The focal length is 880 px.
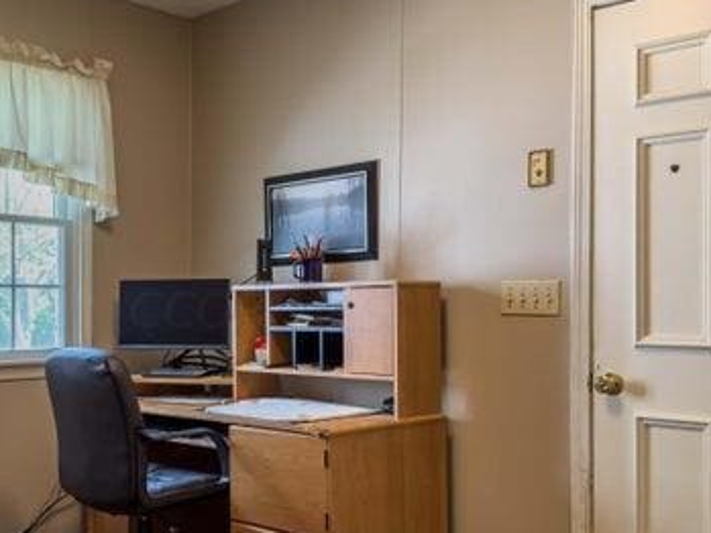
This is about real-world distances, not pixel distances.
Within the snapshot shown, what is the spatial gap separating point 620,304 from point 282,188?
149 cm

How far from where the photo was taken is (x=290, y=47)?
373 cm

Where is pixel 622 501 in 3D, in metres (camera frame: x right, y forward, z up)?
(0.81, 2.77, -0.72)

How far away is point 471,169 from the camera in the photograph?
124 inches

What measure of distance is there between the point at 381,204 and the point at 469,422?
88cm

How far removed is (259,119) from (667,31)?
170cm

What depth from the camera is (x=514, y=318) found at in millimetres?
3010

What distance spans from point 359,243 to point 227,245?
79 centimetres

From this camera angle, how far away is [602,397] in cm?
284

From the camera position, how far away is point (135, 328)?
11.8 feet

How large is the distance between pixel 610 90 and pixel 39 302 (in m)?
2.27

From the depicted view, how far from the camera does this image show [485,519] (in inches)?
120

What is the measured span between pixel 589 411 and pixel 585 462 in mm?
160

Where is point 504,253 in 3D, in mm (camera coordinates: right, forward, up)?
(493, 3053, 42)

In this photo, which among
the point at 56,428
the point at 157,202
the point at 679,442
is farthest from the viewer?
the point at 157,202

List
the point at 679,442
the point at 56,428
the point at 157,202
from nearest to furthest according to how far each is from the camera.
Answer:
the point at 679,442 → the point at 56,428 → the point at 157,202

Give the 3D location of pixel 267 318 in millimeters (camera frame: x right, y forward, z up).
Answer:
(-335, 3345, -198)

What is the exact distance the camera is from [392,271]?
3.35 metres

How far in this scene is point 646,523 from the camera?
2.73 metres

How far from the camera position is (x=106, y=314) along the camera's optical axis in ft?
12.2

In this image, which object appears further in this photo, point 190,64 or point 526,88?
point 190,64

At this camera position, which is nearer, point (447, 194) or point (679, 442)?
point (679, 442)
